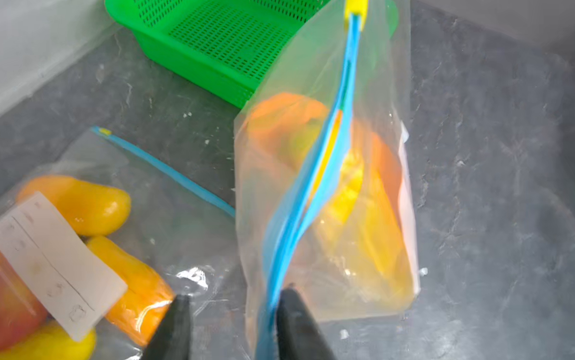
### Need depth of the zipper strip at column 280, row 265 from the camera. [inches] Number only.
3.5

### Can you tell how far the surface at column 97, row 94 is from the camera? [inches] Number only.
16.9

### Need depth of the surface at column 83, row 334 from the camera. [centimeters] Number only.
26.2

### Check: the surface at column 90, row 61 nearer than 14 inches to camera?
no

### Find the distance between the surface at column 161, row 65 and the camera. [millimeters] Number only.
464

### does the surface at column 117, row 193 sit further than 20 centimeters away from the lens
yes

